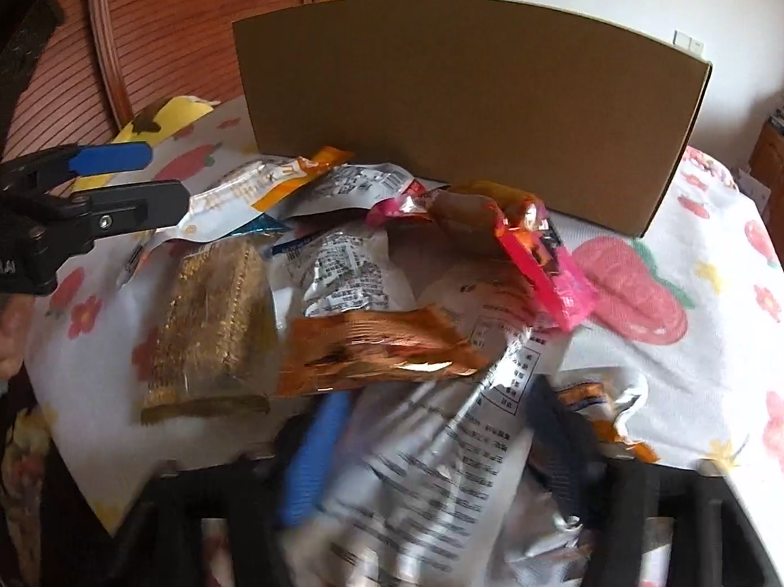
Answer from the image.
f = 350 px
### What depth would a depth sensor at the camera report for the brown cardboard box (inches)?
5.9 in

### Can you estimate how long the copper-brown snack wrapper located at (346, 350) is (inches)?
2.5 in

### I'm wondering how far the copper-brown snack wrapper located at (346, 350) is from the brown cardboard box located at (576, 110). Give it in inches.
6.2 in

